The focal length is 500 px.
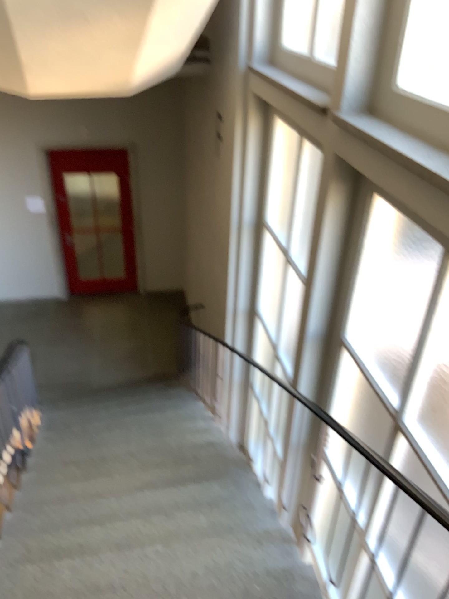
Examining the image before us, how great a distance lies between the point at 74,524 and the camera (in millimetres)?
2949

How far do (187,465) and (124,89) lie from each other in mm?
2937

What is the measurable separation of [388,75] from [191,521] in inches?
98.8

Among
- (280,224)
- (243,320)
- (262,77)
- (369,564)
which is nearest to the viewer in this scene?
(369,564)

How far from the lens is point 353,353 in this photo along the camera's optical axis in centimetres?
269

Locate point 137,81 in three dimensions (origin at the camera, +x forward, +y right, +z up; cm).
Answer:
(384, -65, 161)

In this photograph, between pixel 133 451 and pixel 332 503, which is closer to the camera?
pixel 332 503

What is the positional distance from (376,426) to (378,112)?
151cm

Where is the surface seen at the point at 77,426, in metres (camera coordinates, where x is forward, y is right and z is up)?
(4.64, -1.35, -1.22)

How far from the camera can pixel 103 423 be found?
15.3 feet

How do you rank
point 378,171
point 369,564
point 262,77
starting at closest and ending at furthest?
point 378,171 < point 369,564 < point 262,77

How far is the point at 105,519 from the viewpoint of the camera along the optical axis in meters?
2.97

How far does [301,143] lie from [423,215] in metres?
1.66

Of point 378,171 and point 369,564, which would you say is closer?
point 378,171

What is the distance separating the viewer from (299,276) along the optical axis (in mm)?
3492

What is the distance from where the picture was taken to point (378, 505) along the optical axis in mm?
2545

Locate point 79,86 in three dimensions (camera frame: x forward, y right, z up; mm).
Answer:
(3832, -1098, 1572)

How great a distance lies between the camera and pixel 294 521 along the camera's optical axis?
273 centimetres

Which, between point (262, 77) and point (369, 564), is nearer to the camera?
point (369, 564)

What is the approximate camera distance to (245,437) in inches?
148

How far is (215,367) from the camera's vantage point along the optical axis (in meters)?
4.64

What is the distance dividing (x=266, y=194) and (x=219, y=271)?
1.14 meters

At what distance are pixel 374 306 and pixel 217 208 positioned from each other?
2.50 m
